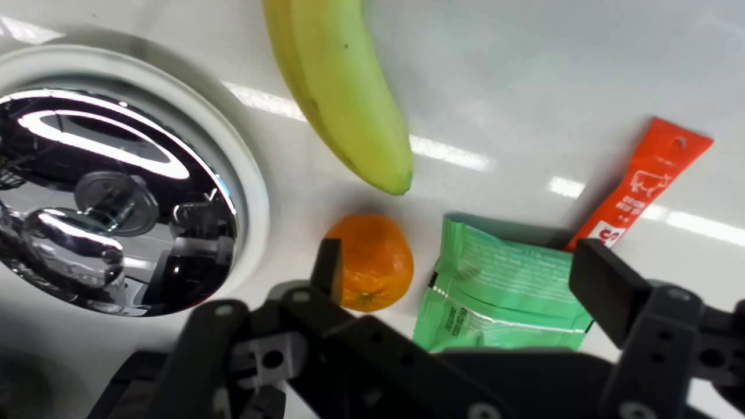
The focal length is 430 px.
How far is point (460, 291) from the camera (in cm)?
23.8
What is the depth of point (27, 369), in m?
0.296
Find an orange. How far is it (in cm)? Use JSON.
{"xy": [378, 264], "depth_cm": 20.2}
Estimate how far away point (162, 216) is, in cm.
19.8
